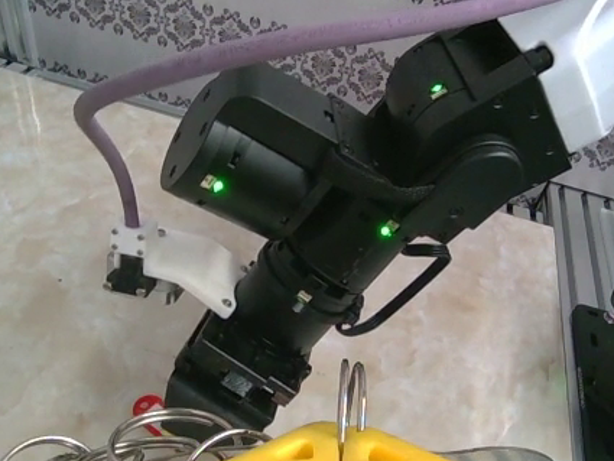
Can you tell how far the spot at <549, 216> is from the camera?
662 millimetres.
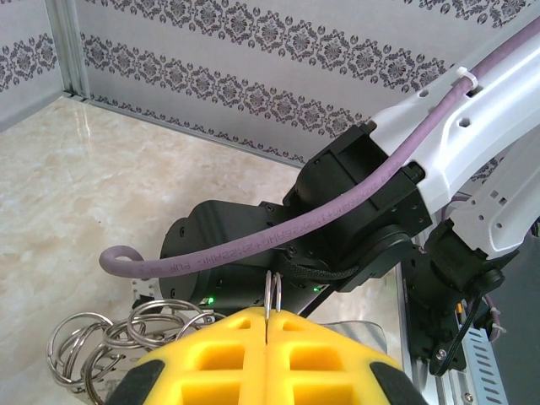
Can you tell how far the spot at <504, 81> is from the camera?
178 millimetres.
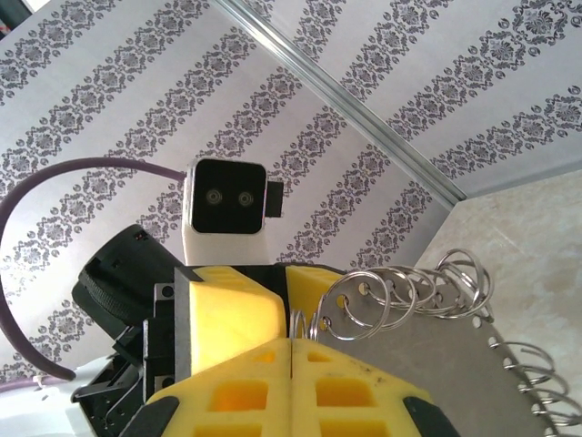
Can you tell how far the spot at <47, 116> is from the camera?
701 millimetres.
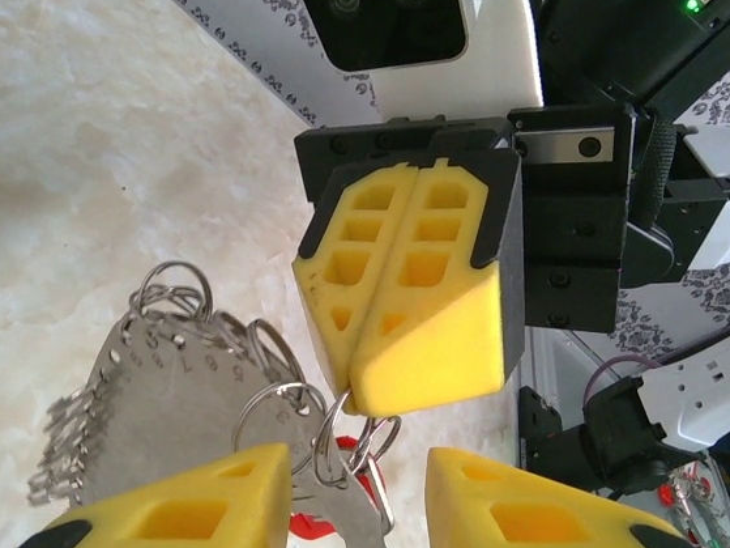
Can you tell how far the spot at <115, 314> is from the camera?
320 millimetres.
